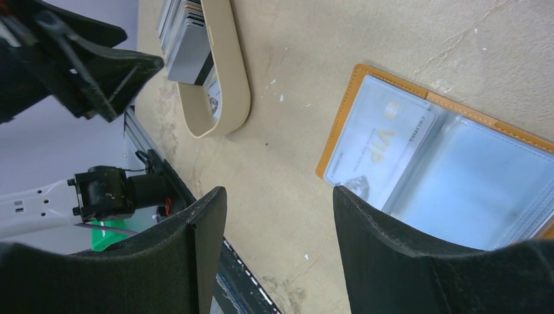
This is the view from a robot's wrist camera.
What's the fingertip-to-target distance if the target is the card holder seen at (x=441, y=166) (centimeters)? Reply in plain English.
The gap from the gripper tips to the card holder seen at (x=441, y=166) is around 10.4 centimeters.
